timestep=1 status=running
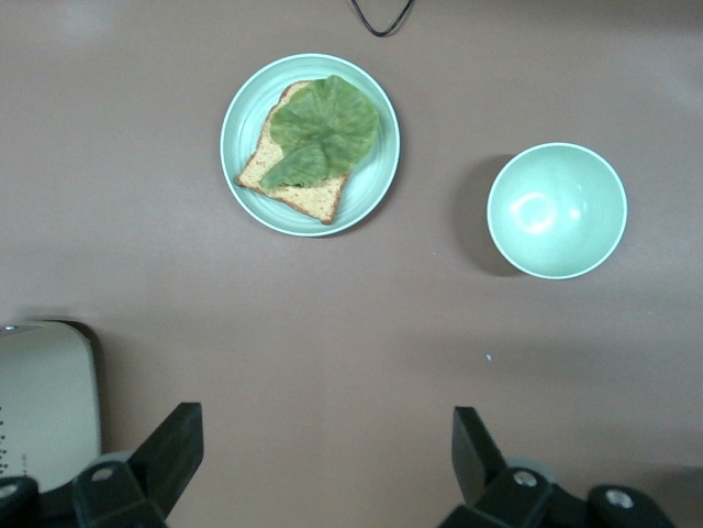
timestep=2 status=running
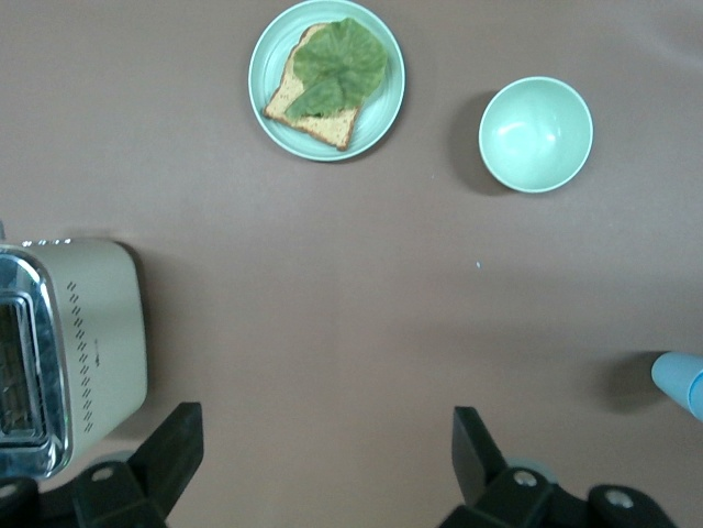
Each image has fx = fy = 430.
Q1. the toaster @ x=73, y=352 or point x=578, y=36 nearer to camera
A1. toaster @ x=73, y=352

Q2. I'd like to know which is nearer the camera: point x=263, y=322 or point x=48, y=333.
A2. point x=48, y=333

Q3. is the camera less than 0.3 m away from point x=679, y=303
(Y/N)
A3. N

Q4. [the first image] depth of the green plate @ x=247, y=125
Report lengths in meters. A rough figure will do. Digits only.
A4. 0.48

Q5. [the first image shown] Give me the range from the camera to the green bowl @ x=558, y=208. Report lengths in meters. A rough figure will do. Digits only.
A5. 0.46

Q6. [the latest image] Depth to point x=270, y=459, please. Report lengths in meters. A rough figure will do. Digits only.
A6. 0.62

